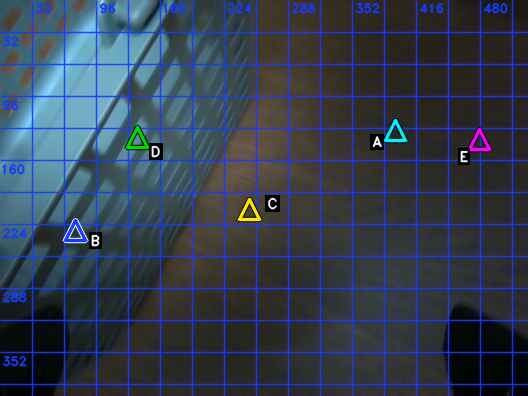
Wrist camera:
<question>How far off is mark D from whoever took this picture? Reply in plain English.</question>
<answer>The depth is 18.7 centimeters.</answer>
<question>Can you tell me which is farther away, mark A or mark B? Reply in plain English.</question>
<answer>That's mark A.</answer>
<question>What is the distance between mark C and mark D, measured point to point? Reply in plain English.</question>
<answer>Approximately 20.9 centimeters.</answer>
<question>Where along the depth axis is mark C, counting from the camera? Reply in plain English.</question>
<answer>It's about 38.5 centimeters away.</answer>
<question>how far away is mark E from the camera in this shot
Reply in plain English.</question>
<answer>I'd say 38.1 centimeters.</answer>
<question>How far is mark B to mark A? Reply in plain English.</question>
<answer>I get 33.4 centimeters.</answer>
